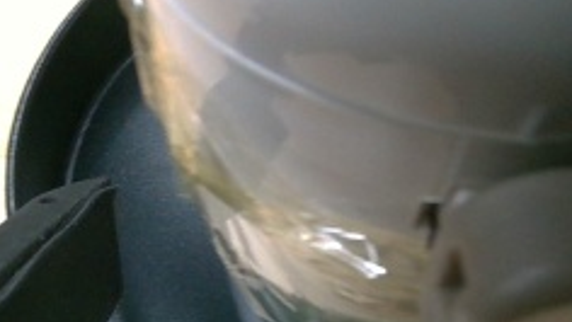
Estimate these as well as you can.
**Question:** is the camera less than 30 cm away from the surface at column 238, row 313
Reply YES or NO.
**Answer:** YES

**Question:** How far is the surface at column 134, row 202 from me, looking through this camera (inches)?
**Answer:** I'd estimate 7.7 in.

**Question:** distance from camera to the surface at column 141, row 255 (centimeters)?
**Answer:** The camera is 18.4 cm from the surface at column 141, row 255.

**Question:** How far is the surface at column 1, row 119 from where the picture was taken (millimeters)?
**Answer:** Roughly 224 mm from the viewpoint.

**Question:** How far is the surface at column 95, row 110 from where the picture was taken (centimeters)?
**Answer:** I'd say 21.3 cm.

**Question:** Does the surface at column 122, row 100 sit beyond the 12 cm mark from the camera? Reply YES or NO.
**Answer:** YES

